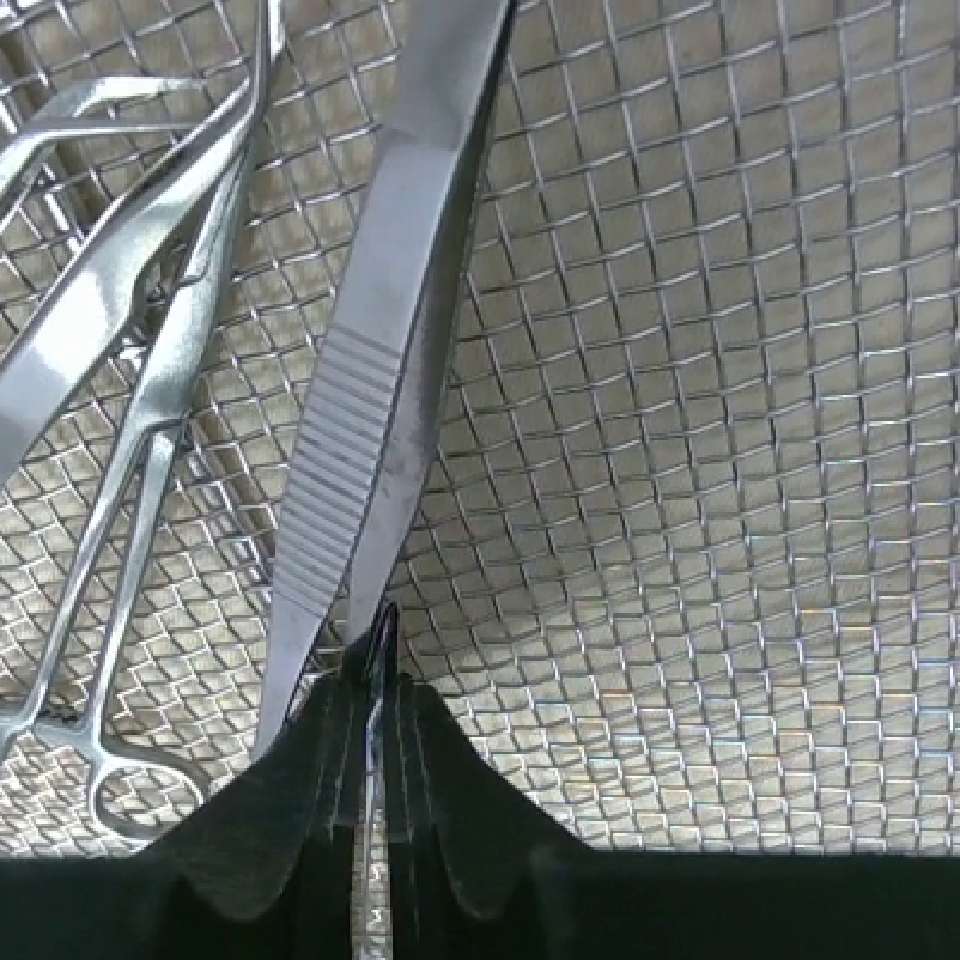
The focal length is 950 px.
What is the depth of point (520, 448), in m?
0.120
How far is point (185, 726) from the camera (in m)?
0.160
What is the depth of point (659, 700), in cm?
14.7
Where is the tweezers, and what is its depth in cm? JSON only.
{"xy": [369, 424], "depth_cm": 12.3}
